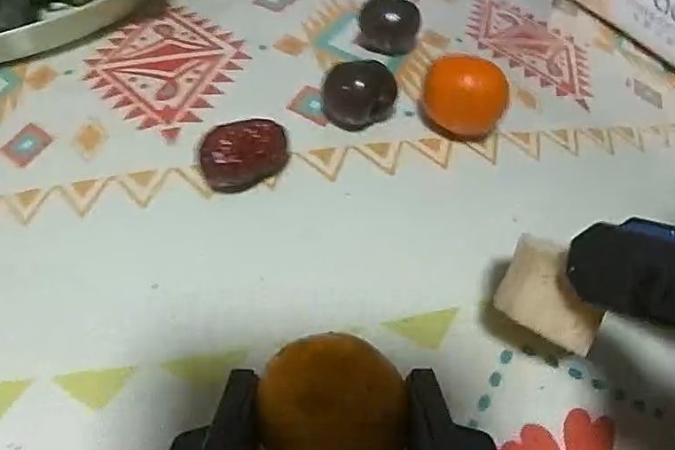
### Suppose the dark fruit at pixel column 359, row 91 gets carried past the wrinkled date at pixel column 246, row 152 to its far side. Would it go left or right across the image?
left

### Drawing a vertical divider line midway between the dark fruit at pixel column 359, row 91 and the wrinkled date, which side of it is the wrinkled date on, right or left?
left

